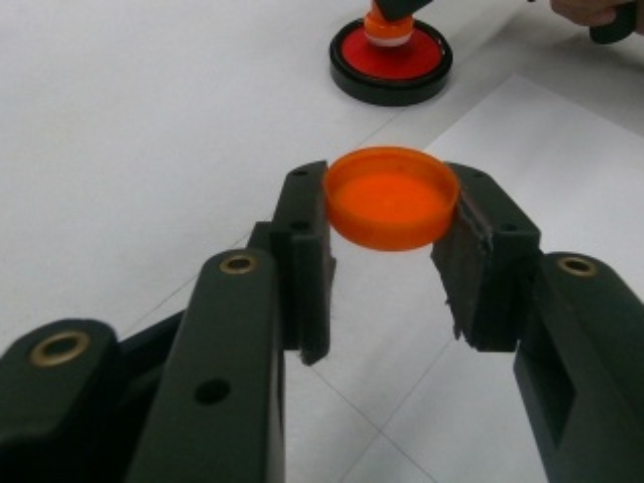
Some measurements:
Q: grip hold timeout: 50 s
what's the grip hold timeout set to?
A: The grip hold timeout is 50 s.
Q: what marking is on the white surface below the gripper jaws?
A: thin crossing lines
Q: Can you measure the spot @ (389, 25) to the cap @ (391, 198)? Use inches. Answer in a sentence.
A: From the spot @ (389, 25) to the cap @ (391, 198) it is 6.1 in.
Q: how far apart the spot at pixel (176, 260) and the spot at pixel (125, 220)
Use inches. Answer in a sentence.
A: The straight-line distance between the spot at pixel (176, 260) and the spot at pixel (125, 220) is 1.3 in.
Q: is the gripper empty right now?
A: no, it's holding something
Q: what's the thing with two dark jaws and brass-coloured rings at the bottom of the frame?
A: a gripper
